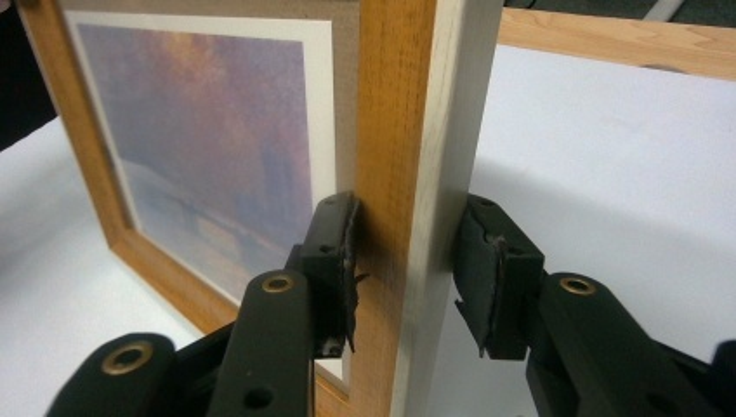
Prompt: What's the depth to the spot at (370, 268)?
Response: Measured from the camera, the spot at (370, 268) is 9.7 centimetres away.

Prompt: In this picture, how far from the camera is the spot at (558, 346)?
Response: The spot at (558, 346) is at a depth of 6.1 centimetres.

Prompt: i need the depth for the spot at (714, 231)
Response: The distance from the camera to the spot at (714, 231) is 18.4 centimetres.

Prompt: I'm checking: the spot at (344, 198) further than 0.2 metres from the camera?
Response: No

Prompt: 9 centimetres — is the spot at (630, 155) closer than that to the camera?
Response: No

